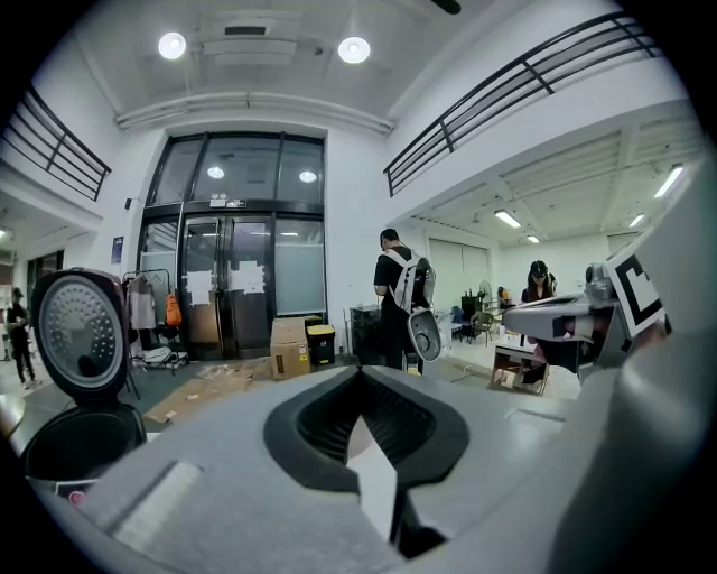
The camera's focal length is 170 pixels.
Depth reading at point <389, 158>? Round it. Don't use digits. Eleven feet
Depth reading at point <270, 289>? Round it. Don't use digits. Nine feet
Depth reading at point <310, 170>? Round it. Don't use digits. Ten feet
